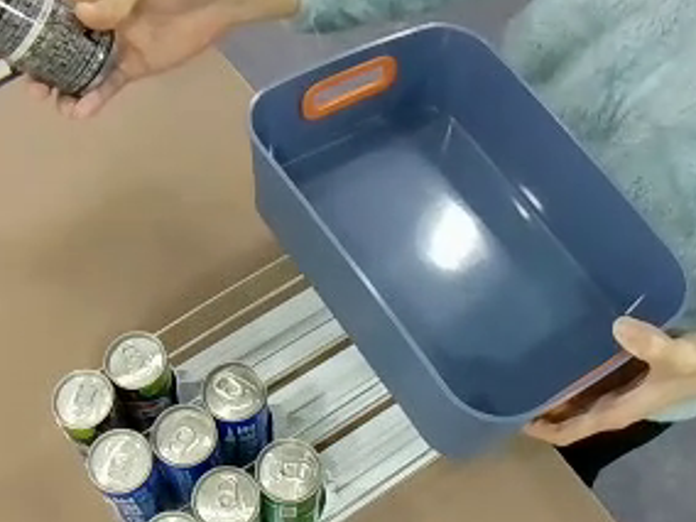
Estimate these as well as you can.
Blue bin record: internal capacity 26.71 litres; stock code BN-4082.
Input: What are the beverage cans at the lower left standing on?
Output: The cans are standing on a light-coloured slatted surface.
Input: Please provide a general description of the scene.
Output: A person in a fuzzy, pale teal garment holds a blue bin with orange handle trim in one hand and a dark can in the other. Below, a group of beverage cans stands on a light-coloured slatted surface. The surrounding surface is brown.
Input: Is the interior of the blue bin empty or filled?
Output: It is empty.
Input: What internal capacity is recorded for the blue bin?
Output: 26.71 litres
Input: what is distance of point 62,126 to the camera
Tell me briefly.
Output: Around 991 mm.
